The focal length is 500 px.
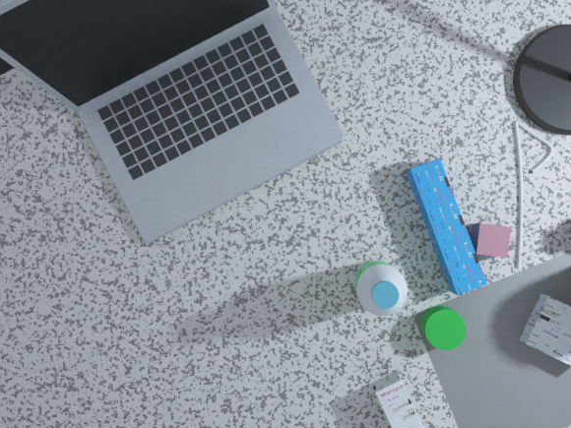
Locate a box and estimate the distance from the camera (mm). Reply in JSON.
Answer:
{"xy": [561, 332], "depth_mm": 640}

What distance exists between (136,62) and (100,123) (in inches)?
4.05

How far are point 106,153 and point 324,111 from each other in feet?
1.020

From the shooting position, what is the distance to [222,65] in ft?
2.355

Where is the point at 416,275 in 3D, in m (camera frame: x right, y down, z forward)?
(0.185, 0.088, 0.691)

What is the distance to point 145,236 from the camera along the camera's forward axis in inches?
28.47

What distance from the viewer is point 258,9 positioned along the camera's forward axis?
2.300 ft

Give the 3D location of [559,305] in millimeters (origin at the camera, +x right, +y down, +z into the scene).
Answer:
(369, 124, 641)

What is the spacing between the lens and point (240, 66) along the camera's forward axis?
2.350 feet

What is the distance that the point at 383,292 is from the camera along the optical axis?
0.549m

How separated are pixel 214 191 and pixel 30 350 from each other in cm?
34.5

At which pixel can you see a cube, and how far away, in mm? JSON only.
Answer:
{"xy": [490, 239], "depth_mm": 642}

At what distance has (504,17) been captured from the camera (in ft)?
2.261

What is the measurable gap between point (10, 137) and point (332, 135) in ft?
1.511

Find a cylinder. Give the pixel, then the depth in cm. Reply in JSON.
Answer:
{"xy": [443, 328], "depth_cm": 65.0}

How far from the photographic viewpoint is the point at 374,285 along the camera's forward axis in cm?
56.0

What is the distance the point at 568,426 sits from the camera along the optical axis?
0.661 m
